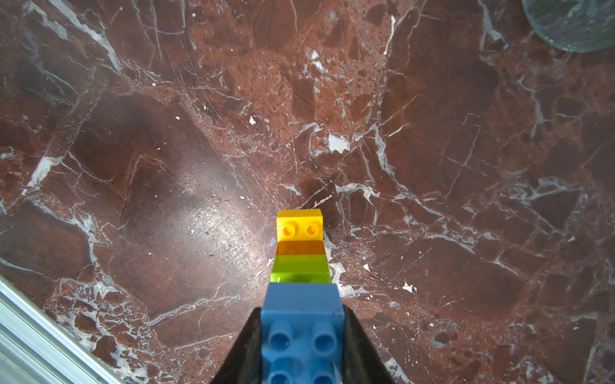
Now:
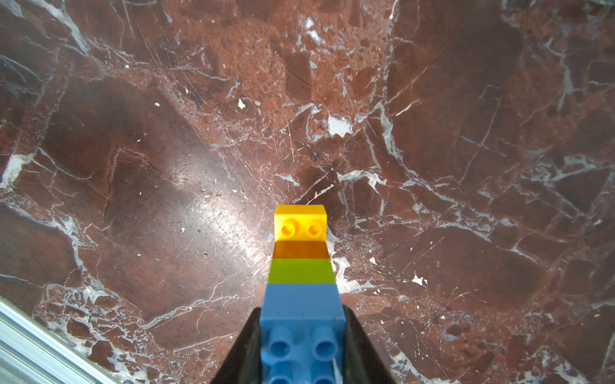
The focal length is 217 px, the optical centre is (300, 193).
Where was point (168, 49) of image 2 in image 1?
[191, 71]
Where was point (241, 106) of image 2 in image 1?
[252, 122]
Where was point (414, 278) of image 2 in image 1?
[404, 286]
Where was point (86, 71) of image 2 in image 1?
[117, 87]
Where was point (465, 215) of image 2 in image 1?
[451, 228]
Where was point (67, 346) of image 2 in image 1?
[73, 340]
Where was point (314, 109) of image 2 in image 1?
[316, 128]
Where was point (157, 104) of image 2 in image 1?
[177, 117]
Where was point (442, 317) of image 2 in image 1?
[431, 324]
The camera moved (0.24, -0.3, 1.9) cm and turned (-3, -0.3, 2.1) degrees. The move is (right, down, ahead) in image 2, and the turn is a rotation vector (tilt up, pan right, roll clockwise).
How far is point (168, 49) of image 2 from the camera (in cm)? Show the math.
Match in image 1: (191, 71)
Lens distortion: small, but non-square pixels can throw off triangulation
Estimated depth: about 15.8 cm
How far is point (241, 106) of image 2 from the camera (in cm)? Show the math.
Match in image 1: (252, 122)
Lens distortion: small
With the camera's turn undone = (252, 122) rotated by (3, 0.3, -2.1) degrees = (249, 111)
Parallax in x = 249 - 241 = 8 px, too small to triangulate
Estimated depth: about 16.8 cm
